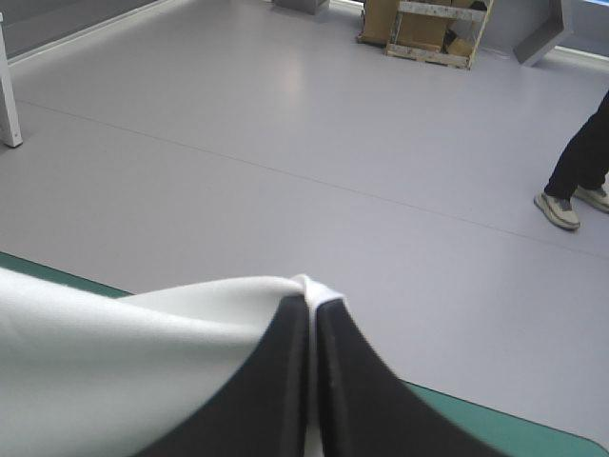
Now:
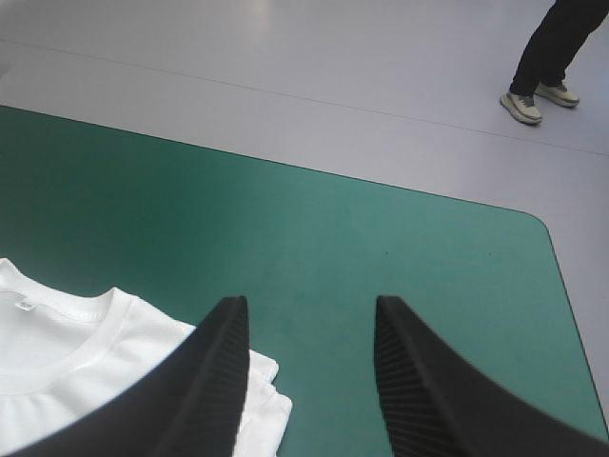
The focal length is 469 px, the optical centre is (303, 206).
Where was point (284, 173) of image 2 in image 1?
hidden
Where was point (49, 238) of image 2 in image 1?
out of view
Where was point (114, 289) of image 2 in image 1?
out of view
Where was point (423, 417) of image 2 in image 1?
on the gripper
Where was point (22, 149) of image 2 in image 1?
out of view
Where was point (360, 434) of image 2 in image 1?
out of view
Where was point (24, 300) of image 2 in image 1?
out of view
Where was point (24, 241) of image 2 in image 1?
out of view
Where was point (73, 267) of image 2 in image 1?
out of view
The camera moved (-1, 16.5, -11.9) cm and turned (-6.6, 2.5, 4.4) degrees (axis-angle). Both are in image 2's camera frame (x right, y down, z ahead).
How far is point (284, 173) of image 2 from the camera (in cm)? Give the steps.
Same point in image 1: hidden, so can't triangulate
Estimated depth ≈ 70.4 cm
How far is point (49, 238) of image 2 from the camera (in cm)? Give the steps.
Same point in image 1: out of view, so can't triangulate
Estimated depth ≈ 55.8 cm
